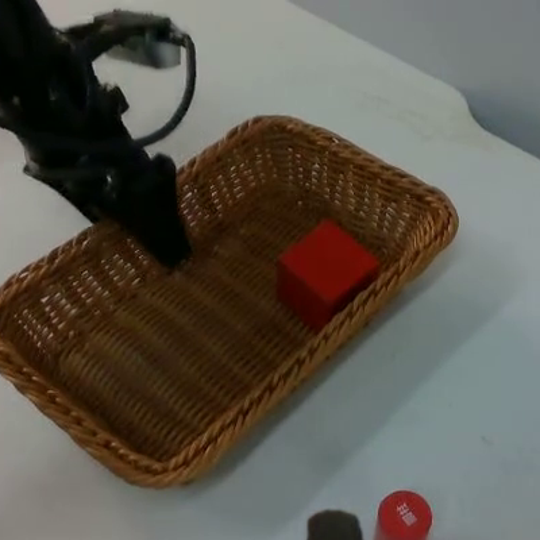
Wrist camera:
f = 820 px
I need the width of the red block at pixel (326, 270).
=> around 64 millimeters
